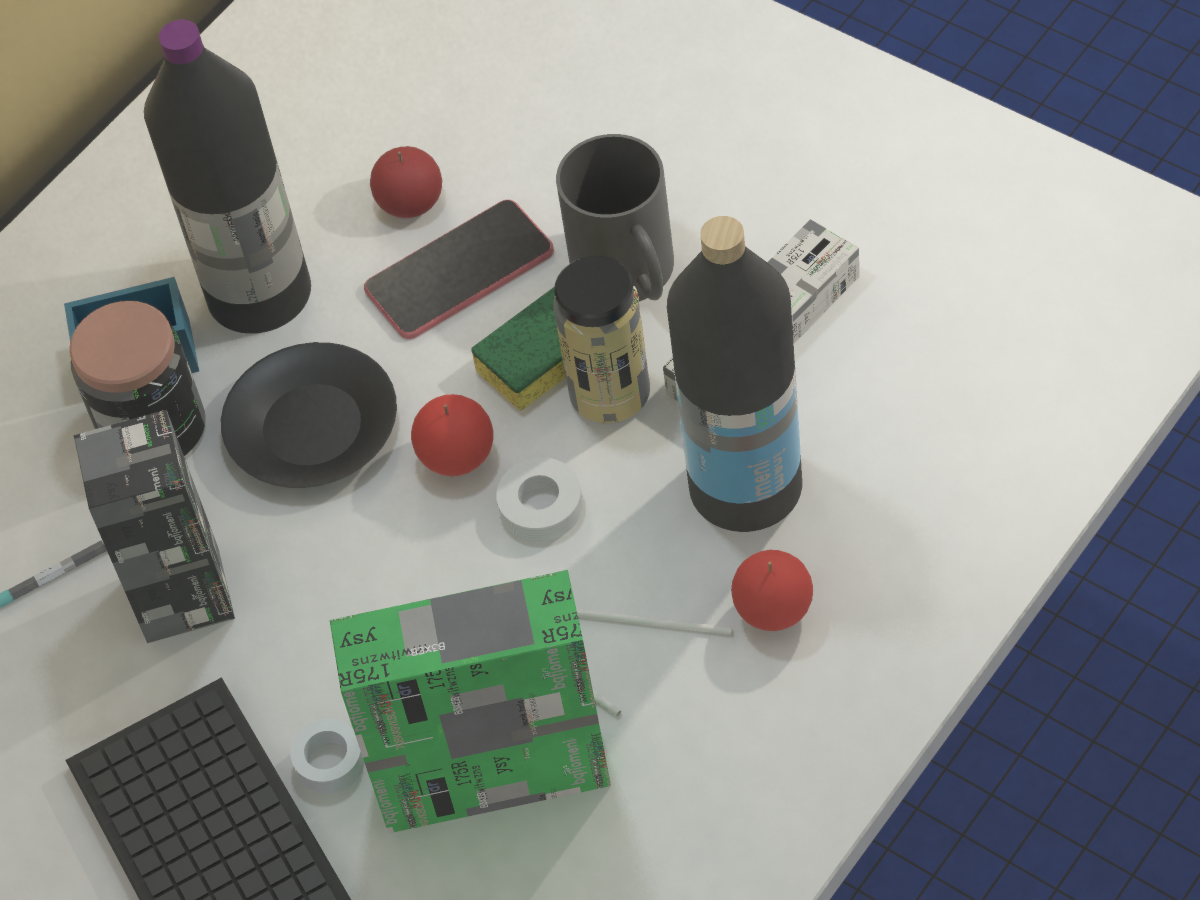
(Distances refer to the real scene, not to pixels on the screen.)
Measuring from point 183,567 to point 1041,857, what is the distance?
1019 mm

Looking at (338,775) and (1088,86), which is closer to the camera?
(338,775)

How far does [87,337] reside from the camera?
2229mm

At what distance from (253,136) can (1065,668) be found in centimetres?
110.5

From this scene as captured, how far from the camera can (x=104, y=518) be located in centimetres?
206.7

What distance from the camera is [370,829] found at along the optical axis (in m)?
2.099

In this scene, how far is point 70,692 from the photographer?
218.9cm

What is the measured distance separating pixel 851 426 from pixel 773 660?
0.218m

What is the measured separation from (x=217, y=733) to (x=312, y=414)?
298mm

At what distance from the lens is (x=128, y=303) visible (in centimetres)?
224.4

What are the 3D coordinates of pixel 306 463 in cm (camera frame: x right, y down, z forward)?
(-23.2, 1.1, 228.4)

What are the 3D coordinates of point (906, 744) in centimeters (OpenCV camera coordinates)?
(22.2, 21.4, 209.8)

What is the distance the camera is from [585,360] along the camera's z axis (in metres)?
2.211

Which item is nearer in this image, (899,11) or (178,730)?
(178,730)

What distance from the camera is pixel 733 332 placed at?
2016 mm

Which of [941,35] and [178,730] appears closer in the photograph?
[178,730]

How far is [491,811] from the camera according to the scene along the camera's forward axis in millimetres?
2097

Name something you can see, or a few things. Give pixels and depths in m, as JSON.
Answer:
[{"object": "plate", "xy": [308, 415], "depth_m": 2.310}, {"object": "box", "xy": [154, 525], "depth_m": 2.089}]
